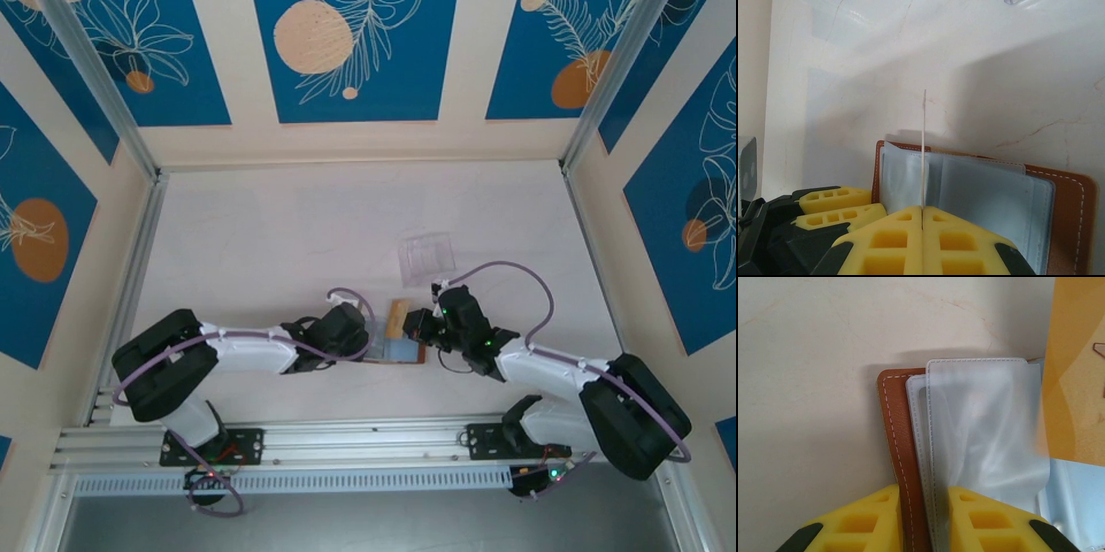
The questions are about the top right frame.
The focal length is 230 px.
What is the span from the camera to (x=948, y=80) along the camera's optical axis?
0.160 metres

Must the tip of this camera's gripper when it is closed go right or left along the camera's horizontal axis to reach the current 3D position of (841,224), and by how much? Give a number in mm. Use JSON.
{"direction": "left", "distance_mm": 55}

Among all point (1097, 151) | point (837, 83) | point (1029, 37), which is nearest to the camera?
point (1097, 151)

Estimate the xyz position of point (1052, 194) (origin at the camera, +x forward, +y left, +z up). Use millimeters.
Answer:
(99, -59, -25)

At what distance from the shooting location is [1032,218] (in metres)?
0.106

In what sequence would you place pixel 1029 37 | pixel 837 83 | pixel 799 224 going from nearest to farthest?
pixel 1029 37, pixel 799 224, pixel 837 83

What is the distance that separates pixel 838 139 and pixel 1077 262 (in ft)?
0.820

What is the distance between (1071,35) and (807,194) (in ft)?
0.691

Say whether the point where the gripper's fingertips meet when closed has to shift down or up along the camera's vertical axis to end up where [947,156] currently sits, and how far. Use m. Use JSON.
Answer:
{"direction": "up", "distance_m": 0.022}

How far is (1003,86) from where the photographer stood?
0.131 metres

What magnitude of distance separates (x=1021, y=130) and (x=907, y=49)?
12.1 cm

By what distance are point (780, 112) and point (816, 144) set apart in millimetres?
223

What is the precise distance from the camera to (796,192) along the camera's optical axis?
0.193 m

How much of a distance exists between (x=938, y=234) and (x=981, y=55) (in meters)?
0.114

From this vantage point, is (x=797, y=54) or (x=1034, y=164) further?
(x=797, y=54)

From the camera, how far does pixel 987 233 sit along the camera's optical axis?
2.71 inches

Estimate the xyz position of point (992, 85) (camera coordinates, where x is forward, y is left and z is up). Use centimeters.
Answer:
(13.5, -4.4, 3.1)

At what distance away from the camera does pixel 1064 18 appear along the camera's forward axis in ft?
0.361

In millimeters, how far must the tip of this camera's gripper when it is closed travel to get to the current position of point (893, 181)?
84

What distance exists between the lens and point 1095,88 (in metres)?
0.100

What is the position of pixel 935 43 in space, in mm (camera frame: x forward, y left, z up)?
(170, -11, 71)

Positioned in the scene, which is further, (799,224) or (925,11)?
(925,11)

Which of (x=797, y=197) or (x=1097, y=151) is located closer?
(x=1097, y=151)

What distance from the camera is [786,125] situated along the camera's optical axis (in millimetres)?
443

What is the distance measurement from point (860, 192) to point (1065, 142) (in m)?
0.159

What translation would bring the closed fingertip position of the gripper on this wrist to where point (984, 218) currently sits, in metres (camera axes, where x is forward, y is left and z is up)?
(0.030, -0.034, -0.011)

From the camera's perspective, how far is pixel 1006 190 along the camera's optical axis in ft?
0.377
